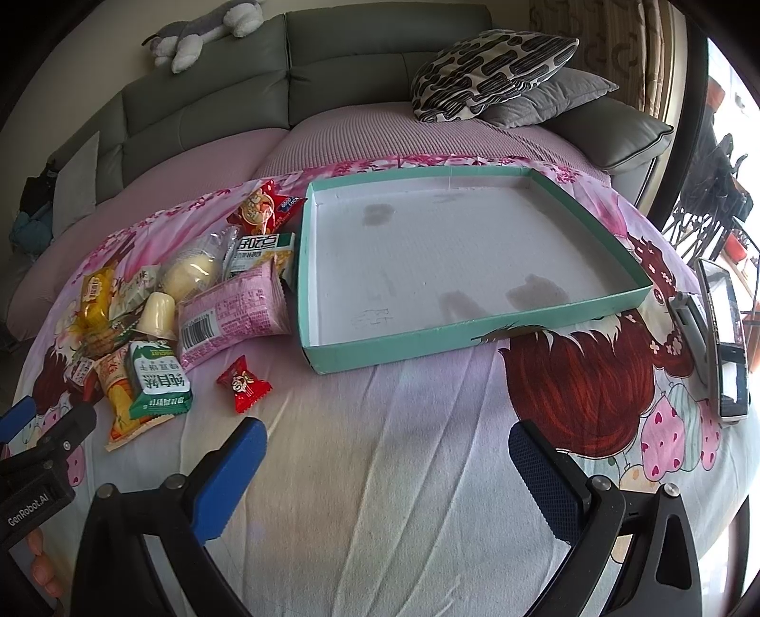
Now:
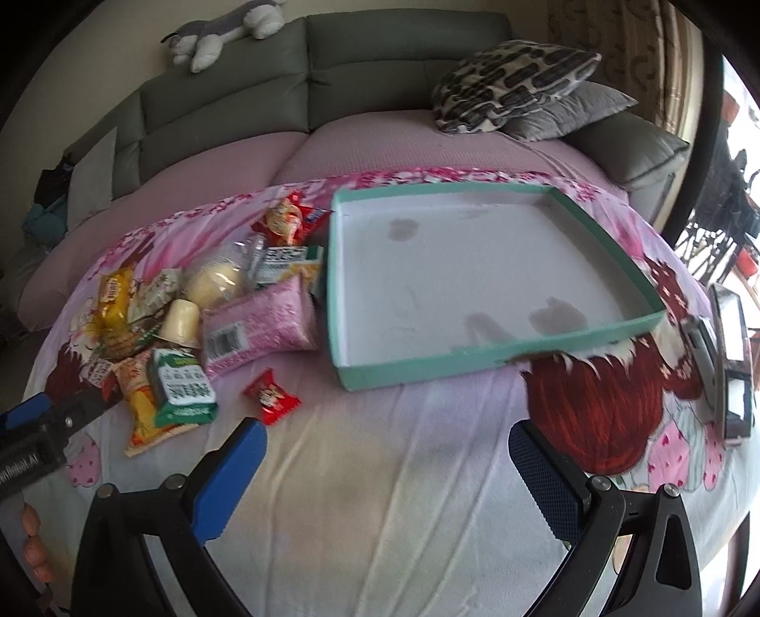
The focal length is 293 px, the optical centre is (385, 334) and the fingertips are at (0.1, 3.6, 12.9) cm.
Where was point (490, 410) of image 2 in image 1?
[468, 390]
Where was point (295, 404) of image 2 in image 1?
[266, 390]
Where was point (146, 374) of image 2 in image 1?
[124, 368]
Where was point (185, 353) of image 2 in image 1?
[161, 345]
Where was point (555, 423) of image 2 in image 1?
[539, 402]
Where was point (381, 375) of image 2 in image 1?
[352, 356]
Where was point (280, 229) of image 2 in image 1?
[254, 219]
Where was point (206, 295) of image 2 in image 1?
[182, 288]
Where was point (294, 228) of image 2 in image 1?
[268, 216]
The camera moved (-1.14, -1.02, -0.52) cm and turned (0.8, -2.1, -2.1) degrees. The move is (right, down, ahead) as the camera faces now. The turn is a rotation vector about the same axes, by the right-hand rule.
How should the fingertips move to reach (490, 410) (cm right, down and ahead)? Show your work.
In image 1: (468, 390)
Lens distortion: too large to triangulate
Depth by eye: about 17.0 cm
Right of the camera: about 6.6 cm
Down from the camera: about 4.7 cm
Offset = (right, down, depth) - fingertips = (6.6, 4.7, 17.0) - (0.1, 3.6, 12.9) = (6.5, 1.1, 4.1) cm
Between the fingers? no
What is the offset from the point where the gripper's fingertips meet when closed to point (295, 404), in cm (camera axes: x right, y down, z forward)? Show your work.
In image 1: (266, 390)
Lens distortion: too large to triangulate
Depth by eye: about 17.8 cm
Right of the camera: about -5.8 cm
Down from the camera: about 4.5 cm
Offset = (right, down, depth) - fingertips = (-5.8, 4.5, 17.8) - (0.1, 3.6, 12.9) = (-5.9, 0.9, 4.9) cm
Between the fingers? no
